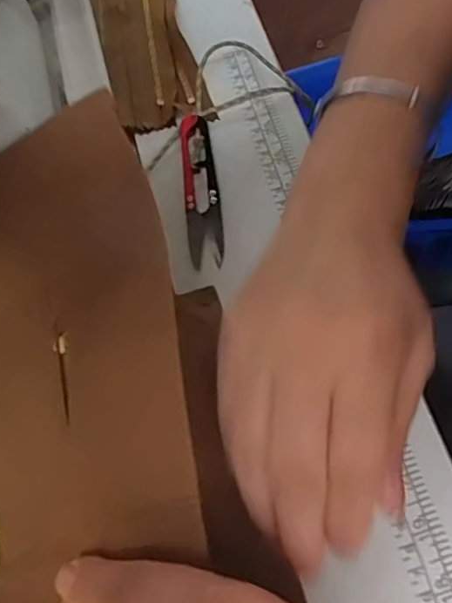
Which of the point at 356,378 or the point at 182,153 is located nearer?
the point at 356,378

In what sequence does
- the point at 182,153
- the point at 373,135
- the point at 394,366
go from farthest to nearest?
the point at 182,153, the point at 373,135, the point at 394,366

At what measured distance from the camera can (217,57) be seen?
1.265 ft

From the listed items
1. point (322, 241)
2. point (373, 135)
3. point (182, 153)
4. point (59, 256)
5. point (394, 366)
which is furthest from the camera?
point (182, 153)

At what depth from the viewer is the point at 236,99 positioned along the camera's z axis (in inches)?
14.36

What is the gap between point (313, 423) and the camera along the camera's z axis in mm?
184

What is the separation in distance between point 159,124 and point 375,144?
0.588 feet

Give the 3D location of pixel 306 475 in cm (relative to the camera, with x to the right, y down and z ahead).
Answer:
(2.8, 5.7, 18.5)

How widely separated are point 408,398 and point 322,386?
0.04 meters

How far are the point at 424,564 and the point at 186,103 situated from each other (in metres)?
0.31

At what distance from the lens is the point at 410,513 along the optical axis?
0.27 meters

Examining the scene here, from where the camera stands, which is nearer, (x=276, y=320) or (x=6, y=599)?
(x=276, y=320)

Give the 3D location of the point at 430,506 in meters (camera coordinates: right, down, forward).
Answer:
(0.100, 0.099, 0.266)

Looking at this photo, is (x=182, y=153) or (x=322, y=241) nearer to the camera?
(x=322, y=241)

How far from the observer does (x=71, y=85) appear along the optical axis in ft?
1.01

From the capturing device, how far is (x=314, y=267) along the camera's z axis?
0.20 meters

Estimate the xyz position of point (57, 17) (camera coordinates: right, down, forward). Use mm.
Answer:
(-99, -169, 330)

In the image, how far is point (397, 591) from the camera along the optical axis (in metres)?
0.26

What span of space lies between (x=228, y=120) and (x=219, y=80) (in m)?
0.04

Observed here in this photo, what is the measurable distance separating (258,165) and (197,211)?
0.168 feet

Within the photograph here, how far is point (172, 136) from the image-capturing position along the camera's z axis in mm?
362

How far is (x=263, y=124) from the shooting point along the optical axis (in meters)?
0.36

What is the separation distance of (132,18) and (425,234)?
20.39 inches
